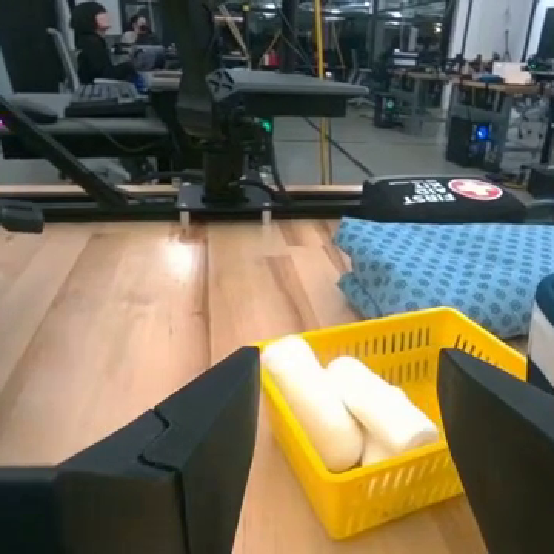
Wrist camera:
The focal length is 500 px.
Does the end effector need a leftward or rightward shift to align with the basket located at (402, 491)?
Should be right.

Determine, in the wrist camera frame, whether the TCP must shift up or down to point straight at the basket located at (402, 491).
Nudge it down.

What distance separates the basket located at (402, 491) from the camera in centimetres? A rough figure will do.
24 centimetres, roughly.

